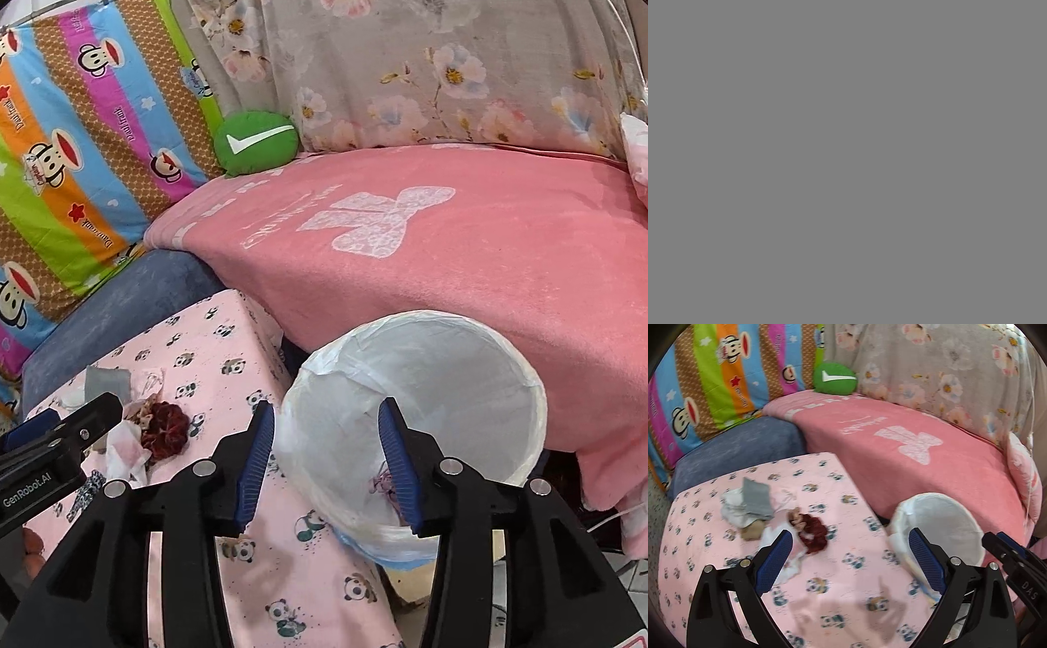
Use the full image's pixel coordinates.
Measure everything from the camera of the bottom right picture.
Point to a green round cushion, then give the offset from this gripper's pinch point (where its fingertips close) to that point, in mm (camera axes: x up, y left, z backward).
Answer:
(834,377), offset (878, 126, -823)

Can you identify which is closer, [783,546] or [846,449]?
[783,546]

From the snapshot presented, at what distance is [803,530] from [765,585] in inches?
7.69

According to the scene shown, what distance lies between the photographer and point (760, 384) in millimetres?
660

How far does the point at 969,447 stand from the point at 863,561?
701 mm

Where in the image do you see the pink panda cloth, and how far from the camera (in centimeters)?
(837, 576), 22.5 centimeters

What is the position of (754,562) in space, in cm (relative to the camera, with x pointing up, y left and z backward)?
(-4.3, 5.5, -6.8)

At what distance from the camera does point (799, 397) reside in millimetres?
876

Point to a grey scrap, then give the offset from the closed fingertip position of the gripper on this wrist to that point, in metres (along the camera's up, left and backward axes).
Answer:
(756, 498), offset (0.012, 0.193, -0.140)

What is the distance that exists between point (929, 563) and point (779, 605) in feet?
0.778

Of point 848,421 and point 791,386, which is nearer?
point 848,421

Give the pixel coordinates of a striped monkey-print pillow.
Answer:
(710,386)

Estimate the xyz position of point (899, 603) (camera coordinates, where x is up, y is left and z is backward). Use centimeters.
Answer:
(-19.0, -8.0, -19.0)

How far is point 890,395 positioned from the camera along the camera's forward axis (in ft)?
3.110

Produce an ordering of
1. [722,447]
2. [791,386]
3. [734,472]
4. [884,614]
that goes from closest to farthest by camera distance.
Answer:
[884,614] < [734,472] < [722,447] < [791,386]

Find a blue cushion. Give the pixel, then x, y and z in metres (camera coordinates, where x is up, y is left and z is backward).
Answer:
[743, 451], at (0.155, 0.462, -0.524)

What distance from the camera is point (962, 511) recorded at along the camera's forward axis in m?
0.332

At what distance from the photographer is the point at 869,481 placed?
52.3 cm

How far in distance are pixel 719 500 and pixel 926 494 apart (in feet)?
1.827

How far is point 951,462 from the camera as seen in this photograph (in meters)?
0.443

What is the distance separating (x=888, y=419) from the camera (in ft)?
2.171

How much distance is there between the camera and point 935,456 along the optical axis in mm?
456
